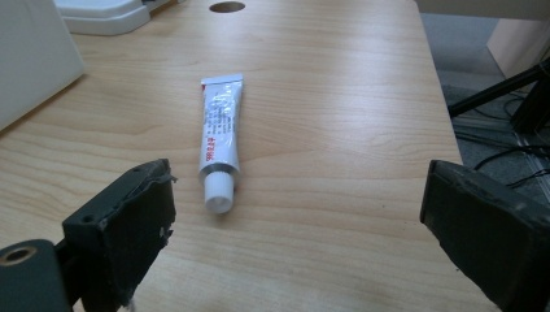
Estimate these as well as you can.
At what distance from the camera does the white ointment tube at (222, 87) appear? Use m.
The camera is 0.218 m from the white ointment tube at (222, 87).
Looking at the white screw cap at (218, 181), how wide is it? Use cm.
Approximately 1.3 cm.
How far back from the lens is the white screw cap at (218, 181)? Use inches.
Maybe 5.5 in.
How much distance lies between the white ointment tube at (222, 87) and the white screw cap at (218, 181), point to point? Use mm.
Roughly 102 mm in a straight line.
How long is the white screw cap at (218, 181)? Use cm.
Estimated 2.0 cm.
